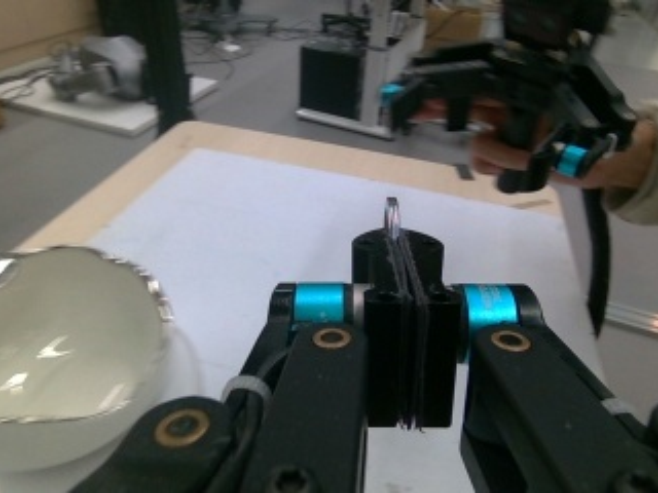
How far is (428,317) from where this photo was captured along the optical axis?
8.1 cm

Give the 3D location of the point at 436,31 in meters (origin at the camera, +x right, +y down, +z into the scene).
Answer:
(0.694, -1.378, 2.819)

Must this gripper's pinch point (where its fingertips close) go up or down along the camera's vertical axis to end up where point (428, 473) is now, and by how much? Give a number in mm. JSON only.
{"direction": "down", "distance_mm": 147}

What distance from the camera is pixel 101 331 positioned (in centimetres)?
32.8

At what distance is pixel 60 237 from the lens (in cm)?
49.5

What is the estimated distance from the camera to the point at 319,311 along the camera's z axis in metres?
0.087

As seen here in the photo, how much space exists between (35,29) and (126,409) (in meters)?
2.966

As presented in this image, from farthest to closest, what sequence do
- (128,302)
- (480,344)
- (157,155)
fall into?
(157,155) → (128,302) → (480,344)

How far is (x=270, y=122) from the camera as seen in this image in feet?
7.091

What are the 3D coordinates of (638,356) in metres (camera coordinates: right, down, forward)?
(0.862, 0.306, 1.194)

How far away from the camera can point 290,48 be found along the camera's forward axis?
10.105 feet

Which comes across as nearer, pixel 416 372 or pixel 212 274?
pixel 416 372

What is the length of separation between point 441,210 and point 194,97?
6.678 feet

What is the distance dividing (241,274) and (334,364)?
38.4cm

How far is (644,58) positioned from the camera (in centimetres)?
328.6

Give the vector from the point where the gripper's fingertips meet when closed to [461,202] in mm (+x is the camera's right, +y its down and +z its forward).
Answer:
(156, -64, 453)

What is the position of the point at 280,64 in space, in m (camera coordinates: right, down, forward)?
(-0.298, -1.136, 2.796)

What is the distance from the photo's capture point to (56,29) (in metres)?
2.598

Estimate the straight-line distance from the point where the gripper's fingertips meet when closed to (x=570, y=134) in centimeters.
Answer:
18.8

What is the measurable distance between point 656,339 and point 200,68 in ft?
8.449

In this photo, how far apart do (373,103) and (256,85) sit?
0.809 meters

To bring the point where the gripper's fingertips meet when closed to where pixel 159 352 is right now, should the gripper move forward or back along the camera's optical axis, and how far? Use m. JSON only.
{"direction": "forward", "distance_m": 0.168}

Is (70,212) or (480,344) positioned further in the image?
(70,212)

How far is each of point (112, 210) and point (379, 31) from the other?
5.361 ft

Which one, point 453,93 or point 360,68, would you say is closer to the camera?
point 453,93

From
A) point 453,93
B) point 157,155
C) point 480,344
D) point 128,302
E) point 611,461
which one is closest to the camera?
point 611,461

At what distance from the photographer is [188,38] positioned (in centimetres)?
308.8
